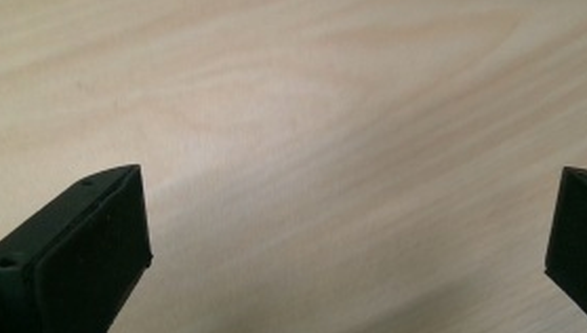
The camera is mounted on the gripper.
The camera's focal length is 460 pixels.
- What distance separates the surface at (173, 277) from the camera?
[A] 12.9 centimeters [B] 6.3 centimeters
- A
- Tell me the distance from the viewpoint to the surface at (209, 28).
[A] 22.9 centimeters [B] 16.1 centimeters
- B
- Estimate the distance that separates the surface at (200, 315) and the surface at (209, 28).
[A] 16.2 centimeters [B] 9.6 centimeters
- B
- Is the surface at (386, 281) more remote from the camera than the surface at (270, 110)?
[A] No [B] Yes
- A
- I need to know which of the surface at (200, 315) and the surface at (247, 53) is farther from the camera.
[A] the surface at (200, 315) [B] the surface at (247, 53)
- B
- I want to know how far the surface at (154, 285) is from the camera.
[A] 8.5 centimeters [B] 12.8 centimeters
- B
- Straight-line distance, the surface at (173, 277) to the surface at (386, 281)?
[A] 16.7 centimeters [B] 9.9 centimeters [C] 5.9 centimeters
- C
